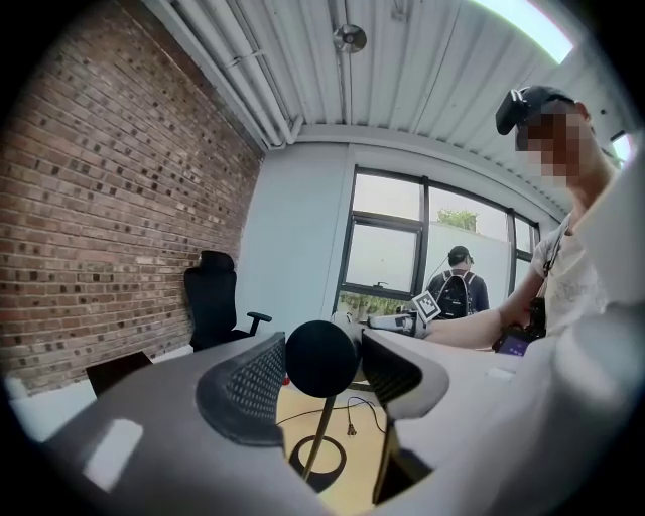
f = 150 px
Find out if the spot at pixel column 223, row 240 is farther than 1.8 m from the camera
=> No.
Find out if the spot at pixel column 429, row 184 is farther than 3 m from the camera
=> No.
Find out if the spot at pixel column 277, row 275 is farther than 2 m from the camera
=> No.
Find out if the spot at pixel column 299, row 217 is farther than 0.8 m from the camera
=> Yes.
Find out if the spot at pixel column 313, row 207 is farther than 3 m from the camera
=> No.
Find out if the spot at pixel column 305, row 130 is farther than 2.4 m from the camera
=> No.
